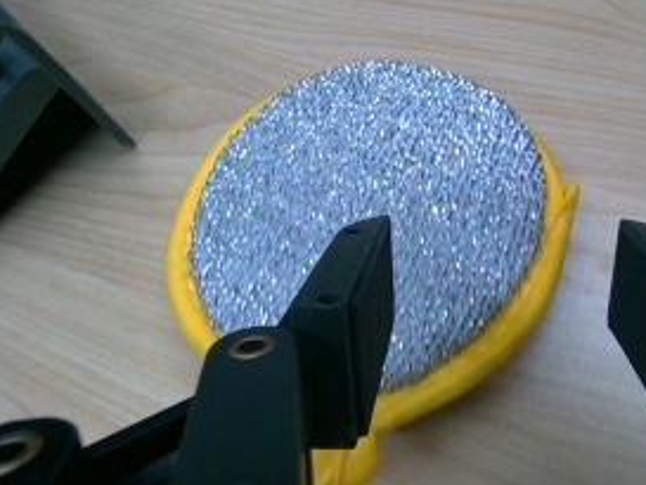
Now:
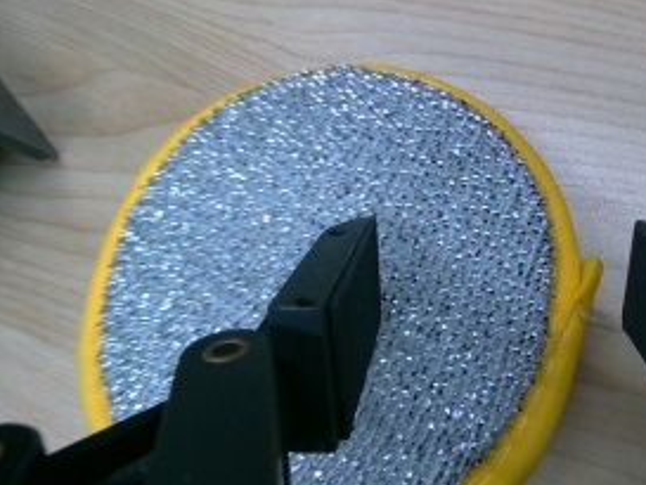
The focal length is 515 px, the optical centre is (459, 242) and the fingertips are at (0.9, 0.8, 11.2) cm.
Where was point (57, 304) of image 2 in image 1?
[126, 252]
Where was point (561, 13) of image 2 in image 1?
[537, 50]
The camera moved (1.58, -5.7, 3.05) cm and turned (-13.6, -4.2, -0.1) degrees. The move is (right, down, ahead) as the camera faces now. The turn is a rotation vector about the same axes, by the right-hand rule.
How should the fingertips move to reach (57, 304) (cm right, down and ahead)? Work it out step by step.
Same point in image 1: (126, 252)
Lens distortion: small
With the camera's turn undone = (126, 252) rotated by (13.6, 4.2, 0.1) degrees = (170, 130)
Shift in y = 130 - 304 = -174 px
Pixels from centre = 130 - 242 = -112 px
Depth = (focal length * move down - pixels from centre * move ahead) / shift = (515 * (-5.7) - (-112) * 3.05) / (-174) = (-2935.5 - (-341.6)) / (-174) = -2593.9 / (-174) = 14.9 cm
Right of the camera = (x - centre x) * depth / focal length = (57 - 459) * 14.9 / 515 = -11.6 cm
Down from the camera = (y - centre y) * depth / focal length = (304 - 242) * 14.9 / 515 = 1.8 cm
From the fingertips = (right, down, depth) - fingertips = (-11.6, 1.8, 14.9) - (0.9, 0.8, 11.2) = (-12.5, 1.0, 3.7) cm
Between the fingers? no
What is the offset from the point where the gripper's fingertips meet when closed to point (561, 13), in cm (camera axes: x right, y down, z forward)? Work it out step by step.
Same point in image 1: (537, 50)
Lens distortion: small
With the camera's turn undone = (537, 50) rotated by (13.6, 4.2, 0.1) degrees = (590, -110)
Shift in y = -110 - 13 = -123 px
Pixels from centre = -110 - 242 = -352 px
Depth = (focal length * move down - pixels from centre * move ahead) / shift = (515 * (-5.7) - (-352) * 3.05) / (-123) = (-2935.5 - (-1073.6)) / (-123) = -1861.9 / (-123) = 15.1 cm
Right of the camera = (x - centre x) * depth / focal length = (561 - 459) * 15.1 / 515 = 3.0 cm
Down from the camera = (y - centre y) * depth / focal length = (13 - 242) * 15.1 / 515 = -6.7 cm
From the fingertips = (right, down, depth) - fingertips = (3.0, -6.7, 15.1) - (0.9, 0.8, 11.2) = (2.1, -7.5, 3.9) cm
Between the fingers? no
